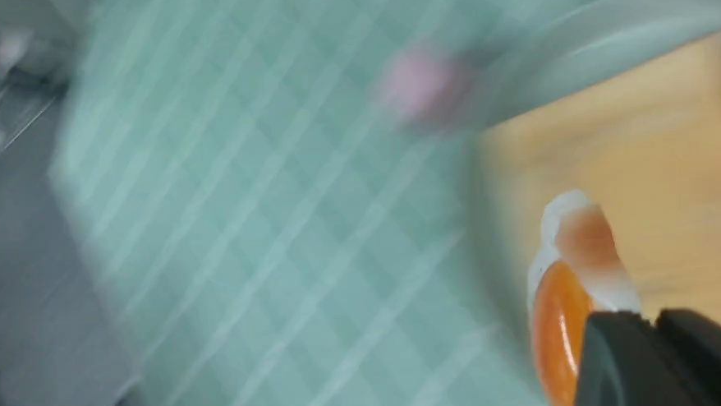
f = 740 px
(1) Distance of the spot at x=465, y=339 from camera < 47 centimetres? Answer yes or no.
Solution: Yes.
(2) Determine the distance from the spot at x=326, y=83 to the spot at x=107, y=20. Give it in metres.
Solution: From the spot at x=326, y=83 to the spot at x=107, y=20 it is 0.341 metres.
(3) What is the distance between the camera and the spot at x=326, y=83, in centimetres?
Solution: The z-distance from the camera to the spot at x=326, y=83 is 48.1 centimetres.
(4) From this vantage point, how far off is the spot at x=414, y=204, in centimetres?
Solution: The z-distance from the camera to the spot at x=414, y=204 is 41.2 centimetres.
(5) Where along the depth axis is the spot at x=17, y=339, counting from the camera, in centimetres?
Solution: The spot at x=17, y=339 sits 199.7 centimetres from the camera.
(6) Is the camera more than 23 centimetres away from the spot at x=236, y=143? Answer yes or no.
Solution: Yes.
